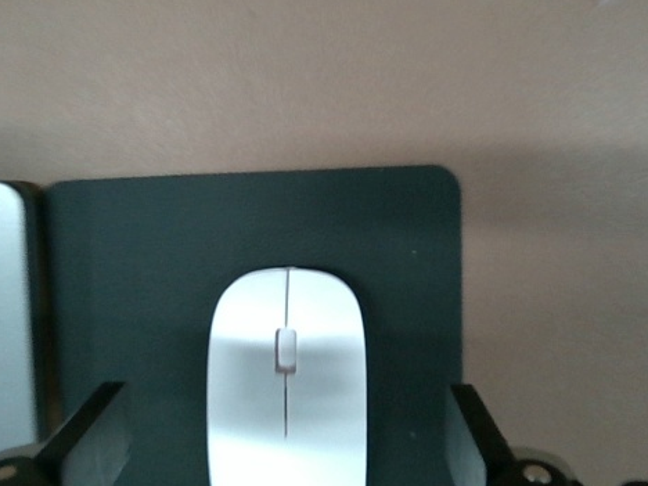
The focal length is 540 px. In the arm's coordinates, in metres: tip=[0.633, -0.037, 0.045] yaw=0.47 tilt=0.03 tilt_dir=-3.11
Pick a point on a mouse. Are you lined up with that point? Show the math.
Mouse: at (287, 344)
Spot straight below the gripper: (295, 378)
Error right in the image ≈ -0.003 m
Error up in the image ≈ 0.013 m
Image right, in the arm's axes = (cos(yaw), sin(yaw)) = (cos(0.47), sin(0.47)) = (0.892, 0.453)
Image up, in the arm's axes = (-sin(yaw), cos(yaw)) = (-0.453, 0.892)
Move = error right × image right + error up × image up = -0.003 × (0.892, 0.453) + 0.013 × (-0.453, 0.892) = (-0.009, 0.010) m
New position = tip + move = (0.633, -0.037) + (-0.009, 0.010) = (0.624, -0.027) m
Length of the move = √((-0.009)² + 0.010²) = 0.013 m
Lined up (within 0.02 m)? 0.013 < 0.02, so yes
